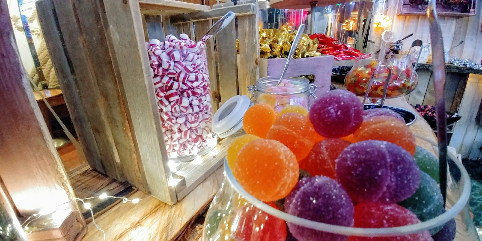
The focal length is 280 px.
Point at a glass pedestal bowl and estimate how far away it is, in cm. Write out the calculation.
Location: (380, 75)
Edges: (344, 78), (417, 74)
Size in the image = √((417 − 344)² + (78 − 74)²) = 73 px
Real size ≈ 19.0 cm
Distance = focal length × real size ÷ size in the image = 280 × 19.0 ÷ 73 = 72.9 cm
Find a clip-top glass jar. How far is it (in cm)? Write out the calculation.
Location: (283, 91)
Edges: (249, 91), (314, 92)
Size in the image = √((314 − 249)² + (92 − 91)²) = 65 px
Real size ≈ 12.8 cm
Distance = focal length × real size ÷ size in the image = 280 × 12.8 ÷ 65 = 55.1 cm
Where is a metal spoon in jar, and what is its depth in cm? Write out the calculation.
Location: (292, 50)
Edges: (277, 85), (303, 24)
Size in the image = √((303 − 277)² + (85 − 24)²) = 66 px
Real size ≈ 14.3 cm
Distance = focal length × real size ÷ size in the image = 280 × 14.3 ÷ 66 = 60.7 cm
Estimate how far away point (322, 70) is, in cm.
71.6
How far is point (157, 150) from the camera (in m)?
0.44
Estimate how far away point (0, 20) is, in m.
0.33
